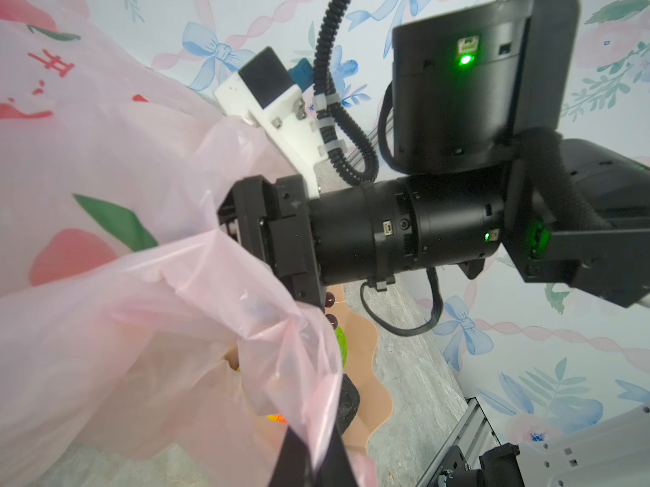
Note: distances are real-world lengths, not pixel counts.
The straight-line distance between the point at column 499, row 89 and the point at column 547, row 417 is 29.4 inches.
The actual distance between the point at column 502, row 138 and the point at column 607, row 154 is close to 2.5 inches.
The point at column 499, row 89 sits 4.7 inches from the camera.
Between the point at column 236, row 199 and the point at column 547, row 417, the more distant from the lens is the point at column 547, row 417.
